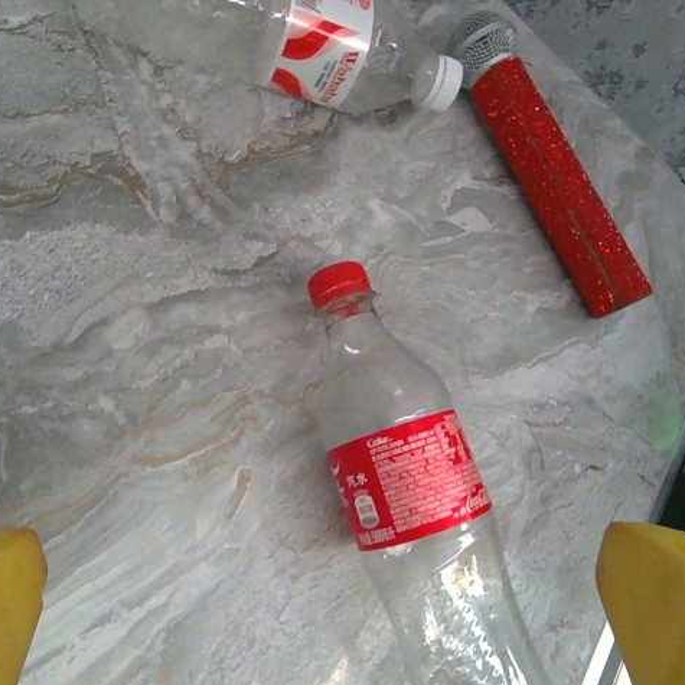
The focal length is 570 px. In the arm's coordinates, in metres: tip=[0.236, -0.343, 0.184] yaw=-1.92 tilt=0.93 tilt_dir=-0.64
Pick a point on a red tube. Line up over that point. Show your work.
Red tube: pixel (555, 179)
Going straight down, the gripper lands at: (173, 586)
Offset right in the image ≈ 0.218 m
Offset up in the image ≈ 0.250 m
Image right, in the arm's axes = (cos(yaw), sin(yaw)) = (cos(-1.92), sin(-1.92)) = (-0.342, -0.940)
Image up, in the arm's axes = (-sin(yaw), cos(yaw)) = (0.940, -0.342)
Move = offset right × image right + offset up × image up = 0.218 × (-0.342, -0.940) + 0.250 × (0.940, -0.342) = (0.160, -0.290) m
Target = tip + move = (0.236, -0.343) + (0.160, -0.290) = (0.396, -0.633) m
Length of the move = √(0.160² + (-0.290)²) = 0.331 m
Already lined up (within 0.02 m)? 0.331 ≥ 0.02, so no
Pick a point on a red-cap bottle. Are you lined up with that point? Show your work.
Red-cap bottle: pixel (407, 483)
Going straight down, the gripper lands at: (173, 586)
Offset right in the image ≈ 0.081 m
Offset up in the image ≈ 0.038 m
Image right, in the arm's axes = (cos(yaw), sin(yaw)) = (cos(-1.92), sin(-1.92)) = (-0.342, -0.940)
Image up, in the arm's axes = (-sin(yaw), cos(yaw)) = (0.940, -0.342)
Move = offset right × image right + offset up × image up = 0.081 × (-0.342, -0.940) + 0.038 × (0.940, -0.342) = (0.008, -0.089) m
Target = tip + move = (0.236, -0.343) + (0.008, -0.089) = (0.244, -0.432) m
Length of the move = √(0.008² + (-0.089)²) = 0.089 m
Lined up (within 0.02 m)? 0.089 ≥ 0.02, so no
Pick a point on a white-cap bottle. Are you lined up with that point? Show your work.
White-cap bottle: pixel (325, 43)
Going straight down, the gripper lands at: (173, 586)
Offset right in the image ≈ 0.045 m
Offset up in the image ≈ 0.274 m
Image right, in the arm's axes = (cos(yaw), sin(yaw)) = (cos(-1.92), sin(-1.92)) = (-0.342, -0.940)
Image up, in the arm's axes = (-sin(yaw), cos(yaw)) = (0.940, -0.342)
Move = offset right × image right + offset up × image up = 0.045 × (-0.342, -0.940) + 0.274 × (0.940, -0.342) = (0.242, -0.136) m
Target = tip + move = (0.236, -0.343) + (0.242, -0.136) = (0.478, -0.479) m
Length of the move = √(0.242² + (-0.136)²) = 0.278 m
Lined up (within 0.02 m)? 0.278 ≥ 0.02, so no
